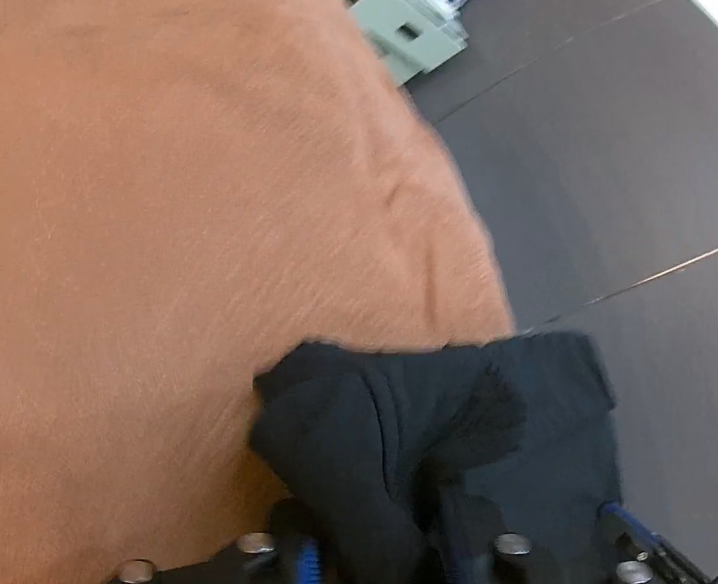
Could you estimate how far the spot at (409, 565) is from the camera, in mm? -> ~83mm
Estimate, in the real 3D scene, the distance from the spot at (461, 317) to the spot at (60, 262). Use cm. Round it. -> ~20cm
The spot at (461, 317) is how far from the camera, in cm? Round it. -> ~23cm
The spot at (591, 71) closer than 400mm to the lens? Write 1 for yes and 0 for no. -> 0
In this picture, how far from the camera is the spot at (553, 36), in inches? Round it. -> ~36in
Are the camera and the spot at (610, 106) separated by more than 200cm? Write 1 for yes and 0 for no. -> 0
